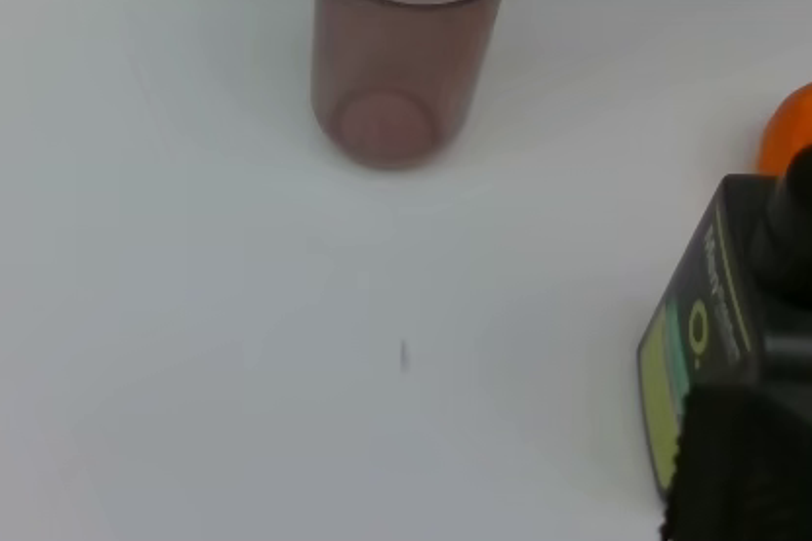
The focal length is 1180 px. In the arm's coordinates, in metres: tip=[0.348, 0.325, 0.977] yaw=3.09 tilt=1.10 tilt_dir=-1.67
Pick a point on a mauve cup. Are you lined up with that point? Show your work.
Mauve cup: pixel (405, 26)
Going straight down, the gripper lands: below the image
Error right in the image: about 0.064 m
Error up in the image: about 0.230 m
Image right, in the arm's axes = (cos(yaw), sin(yaw)) = (cos(3.09), sin(3.09)) = (-0.999, 0.052)
Image up, in the arm's axes = (-sin(yaw), cos(yaw)) = (-0.052, -0.999)
Move = error right * image right + error up * image up = 0.064 * (-0.999, 0.052) + 0.230 * (-0.052, -0.999) = (-0.076, -0.226) m
Target = tip + move = (0.348, 0.325) + (-0.076, -0.226) = (0.272, 0.099) m
Distance to move = sqrt((-0.076)^2 + (-0.226)^2) = 0.238 m
Lined up (within 0.02 m)? 0.238 >= 0.02, so no
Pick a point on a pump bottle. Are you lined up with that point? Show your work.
Pump bottle: pixel (762, 327)
Going straight down, the gripper lands: below the image
Error right in the image: about 0.140 m
Error up in the image: about 0.102 m
Image right, in the arm's axes = (cos(yaw), sin(yaw)) = (cos(3.09), sin(3.09)) = (-0.999, 0.052)
Image up, in the arm's axes = (-sin(yaw), cos(yaw)) = (-0.052, -0.999)
Move = error right * image right + error up * image up = 0.140 * (-0.999, 0.052) + 0.102 * (-0.052, -0.999) = (-0.145, -0.095) m
Target = tip + move = (0.348, 0.325) + (-0.145, -0.095) = (0.203, 0.230) m
Distance to move = sqrt((-0.145)^2 + (-0.095)^2) = 0.173 m
Lined up (within 0.02 m)? 0.173 >= 0.02, so no
